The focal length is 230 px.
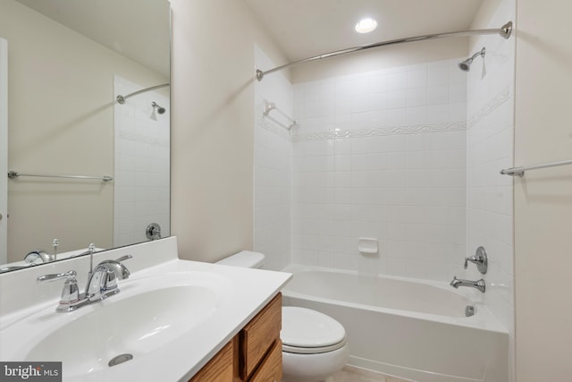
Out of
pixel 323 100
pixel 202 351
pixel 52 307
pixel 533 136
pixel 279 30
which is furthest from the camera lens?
pixel 323 100

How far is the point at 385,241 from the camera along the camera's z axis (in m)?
2.17

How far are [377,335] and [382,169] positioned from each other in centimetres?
134

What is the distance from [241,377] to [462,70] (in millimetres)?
2463

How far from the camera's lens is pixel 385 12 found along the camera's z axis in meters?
1.73

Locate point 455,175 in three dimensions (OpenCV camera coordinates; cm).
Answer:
(142, -13, 197)

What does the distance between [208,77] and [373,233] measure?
1.86m

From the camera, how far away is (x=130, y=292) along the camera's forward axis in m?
0.73

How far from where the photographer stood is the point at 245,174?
167 centimetres

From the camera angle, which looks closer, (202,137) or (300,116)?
(202,137)

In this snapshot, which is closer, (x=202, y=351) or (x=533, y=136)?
(x=202, y=351)

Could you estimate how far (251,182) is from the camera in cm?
175

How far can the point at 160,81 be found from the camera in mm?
1045

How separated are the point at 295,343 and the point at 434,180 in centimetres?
173

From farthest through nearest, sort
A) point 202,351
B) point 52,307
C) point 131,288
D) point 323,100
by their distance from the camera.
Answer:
point 323,100 > point 131,288 > point 52,307 > point 202,351

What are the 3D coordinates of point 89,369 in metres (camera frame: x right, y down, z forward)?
(-0.47, 0.42, 0.56)

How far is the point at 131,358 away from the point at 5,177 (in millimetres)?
577

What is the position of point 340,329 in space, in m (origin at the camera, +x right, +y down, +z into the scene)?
(0.30, 0.75, 1.27)

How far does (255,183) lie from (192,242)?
73cm

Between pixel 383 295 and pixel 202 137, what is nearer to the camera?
pixel 202 137

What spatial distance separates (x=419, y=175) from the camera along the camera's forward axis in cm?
207

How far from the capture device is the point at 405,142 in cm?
210

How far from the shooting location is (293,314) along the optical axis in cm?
142
